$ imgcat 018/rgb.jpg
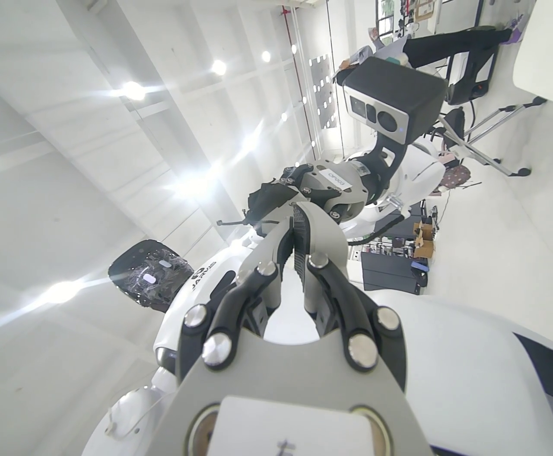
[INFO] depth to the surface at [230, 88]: 13.5 feet
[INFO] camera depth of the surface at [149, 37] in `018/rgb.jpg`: 9.5 feet
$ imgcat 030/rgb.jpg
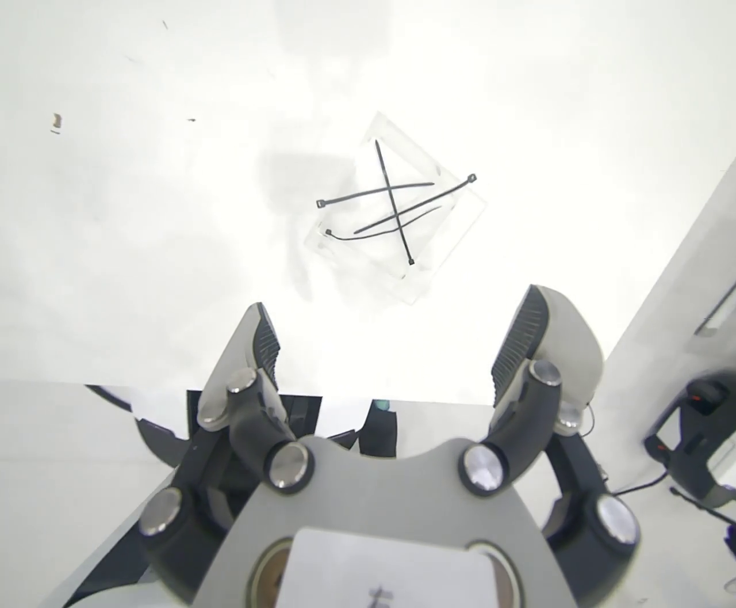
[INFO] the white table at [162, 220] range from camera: 0.6 feet
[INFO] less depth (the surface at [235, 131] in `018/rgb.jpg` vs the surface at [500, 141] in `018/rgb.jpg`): the surface at [500, 141] in `018/rgb.jpg`
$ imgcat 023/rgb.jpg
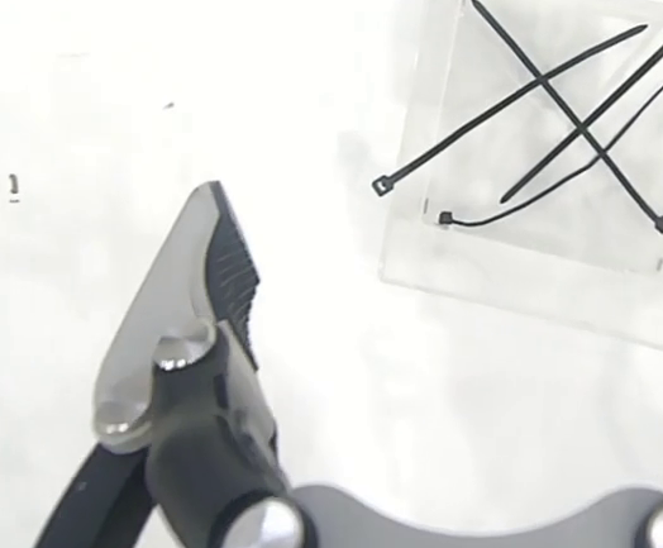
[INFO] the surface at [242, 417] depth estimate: 0.3 feet
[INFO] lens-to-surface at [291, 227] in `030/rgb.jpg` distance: 0.7 feet
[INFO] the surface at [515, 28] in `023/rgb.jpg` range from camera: 0.5 feet
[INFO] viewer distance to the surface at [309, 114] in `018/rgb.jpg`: 22.0 feet
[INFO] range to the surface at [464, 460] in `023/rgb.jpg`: 0.8 feet
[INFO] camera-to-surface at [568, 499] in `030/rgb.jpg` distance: 0.2 feet
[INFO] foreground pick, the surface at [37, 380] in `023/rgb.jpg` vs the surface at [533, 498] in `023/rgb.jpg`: the surface at [533, 498] in `023/rgb.jpg`
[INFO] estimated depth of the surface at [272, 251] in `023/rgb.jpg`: 0.8 feet
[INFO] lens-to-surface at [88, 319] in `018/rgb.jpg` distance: 7.8 feet
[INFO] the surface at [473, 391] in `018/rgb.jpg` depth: 0.8 feet
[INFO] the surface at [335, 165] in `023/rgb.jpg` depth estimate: 0.7 feet
